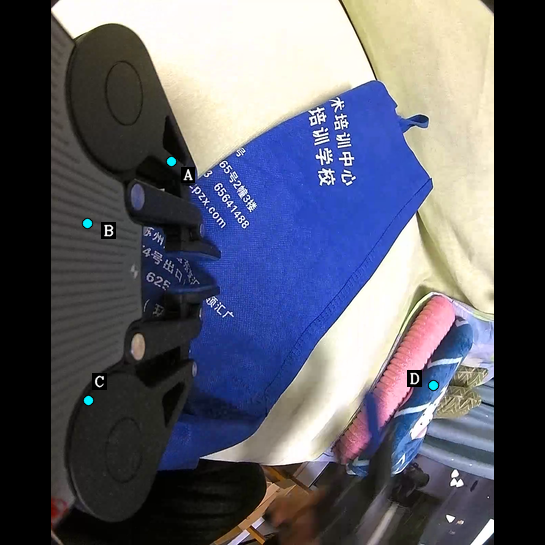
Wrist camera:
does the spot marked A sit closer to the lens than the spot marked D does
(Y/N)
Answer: Y
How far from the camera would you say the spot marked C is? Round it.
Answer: 4 centimeters
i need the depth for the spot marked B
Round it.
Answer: 5 centimeters
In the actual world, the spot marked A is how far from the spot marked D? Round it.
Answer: 90 centimeters
